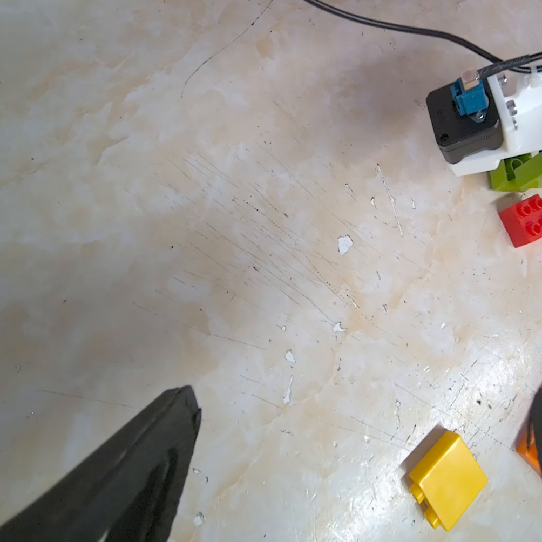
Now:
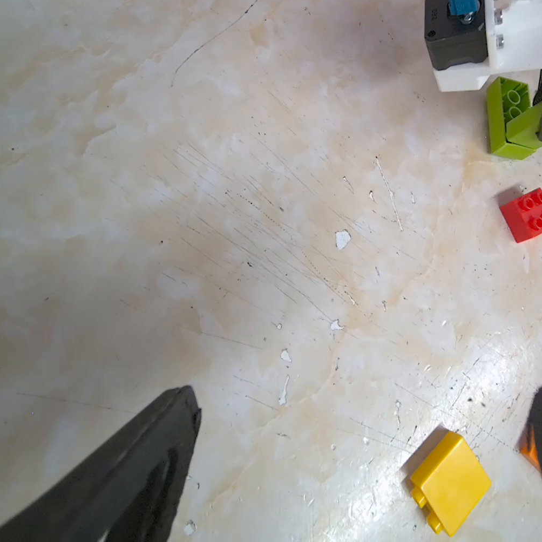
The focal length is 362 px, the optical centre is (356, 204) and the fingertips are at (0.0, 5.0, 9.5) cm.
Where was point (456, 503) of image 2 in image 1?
[454, 500]
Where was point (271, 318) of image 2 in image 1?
[276, 320]
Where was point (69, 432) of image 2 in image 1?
[86, 426]
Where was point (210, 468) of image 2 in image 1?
[219, 462]
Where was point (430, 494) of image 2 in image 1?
[428, 491]
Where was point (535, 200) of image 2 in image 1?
[533, 206]
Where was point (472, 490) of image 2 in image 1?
[469, 487]
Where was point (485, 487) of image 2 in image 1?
[481, 484]
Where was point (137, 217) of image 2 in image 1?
[149, 223]
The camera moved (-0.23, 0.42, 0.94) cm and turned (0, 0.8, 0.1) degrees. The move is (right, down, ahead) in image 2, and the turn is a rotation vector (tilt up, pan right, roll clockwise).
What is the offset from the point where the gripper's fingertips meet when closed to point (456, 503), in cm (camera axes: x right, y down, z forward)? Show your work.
In image 1: (454, 500)
Lens distortion: small
Without the rotation = (454, 500) rotated by (0, -0.8, -0.1) degrees = (449, 499)
Disparity in x = 449 - 456 = -7 px, too small to triangulate
Estimated depth ≈ 21.4 cm
Right of the camera ≈ 5.9 cm
Down from the camera ≈ 16.6 cm
Offset = (right, down, depth) - fingertips = (5.9, 16.6, 21.4) - (0.0, 5.0, 9.5) = (5.9, 11.6, 11.9) cm
Would closing now pinch that exact spot? no
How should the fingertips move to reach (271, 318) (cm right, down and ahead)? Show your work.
In image 1: (276, 320)
Lens distortion: small
Without the rotation = (276, 320) rotated by (0, -0.8, -0.1) degrees = (271, 321)
Disparity in y = 321 - 318 = 3 px, too small to triangulate
Estimated depth ≈ 22.9 cm
Right of the camera ≈ -5.4 cm
Down from the camera ≈ 6.7 cm
Offset = (right, down, depth) - fingertips = (-5.4, 6.7, 22.9) - (0.0, 5.0, 9.5) = (-5.4, 1.7, 13.4) cm
Would closing now pinch that exact spot? no
